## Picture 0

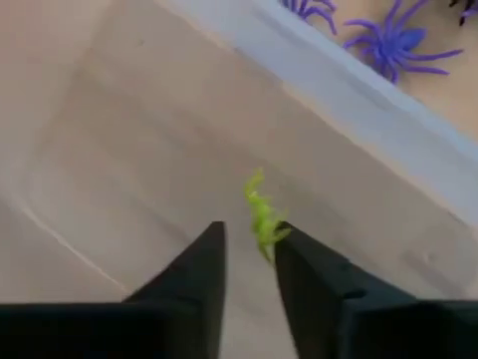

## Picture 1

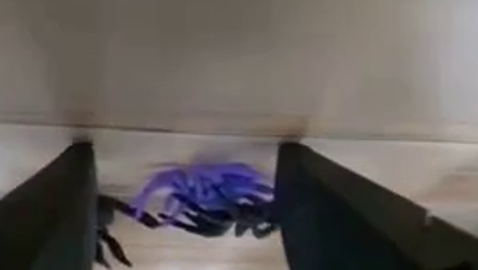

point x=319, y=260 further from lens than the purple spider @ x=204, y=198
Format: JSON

{"estimate": false}

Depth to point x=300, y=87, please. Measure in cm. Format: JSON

{"estimate_cm": 8.6}

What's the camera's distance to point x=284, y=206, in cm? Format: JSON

{"estimate_cm": 10.6}

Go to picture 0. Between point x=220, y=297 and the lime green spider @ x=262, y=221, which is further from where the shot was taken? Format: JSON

{"estimate": "lime green spider @ x=262, y=221"}

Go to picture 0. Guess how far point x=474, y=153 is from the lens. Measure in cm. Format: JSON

{"estimate_cm": 10.9}

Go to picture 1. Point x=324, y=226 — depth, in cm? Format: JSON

{"estimate_cm": 8.9}

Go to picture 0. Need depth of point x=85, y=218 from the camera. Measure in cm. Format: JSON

{"estimate_cm": 13.9}

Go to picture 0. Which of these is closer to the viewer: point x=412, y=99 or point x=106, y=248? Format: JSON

{"estimate": "point x=412, y=99"}

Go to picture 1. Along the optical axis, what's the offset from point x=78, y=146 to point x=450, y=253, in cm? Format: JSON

{"estimate_cm": -2.6}

